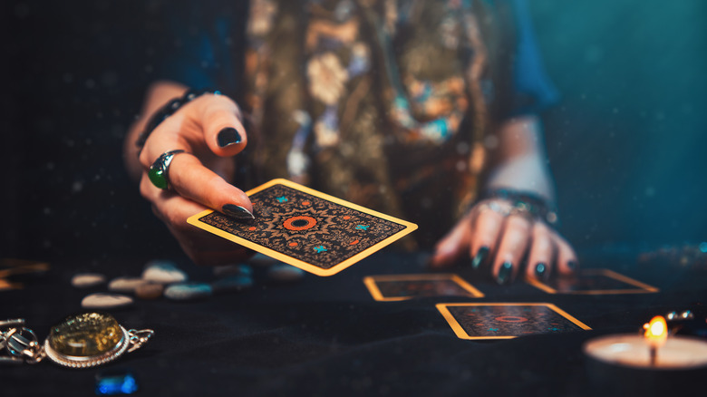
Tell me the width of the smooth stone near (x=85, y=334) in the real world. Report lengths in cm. 3.1 cm or so.
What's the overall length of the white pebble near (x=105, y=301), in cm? 2.9 cm or so.
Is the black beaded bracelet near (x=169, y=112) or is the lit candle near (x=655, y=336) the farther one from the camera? The black beaded bracelet, by depth.
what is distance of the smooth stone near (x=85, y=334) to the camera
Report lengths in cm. Roughly 28.3 cm.
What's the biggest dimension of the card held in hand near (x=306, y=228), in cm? It comes to about 11.6 cm.
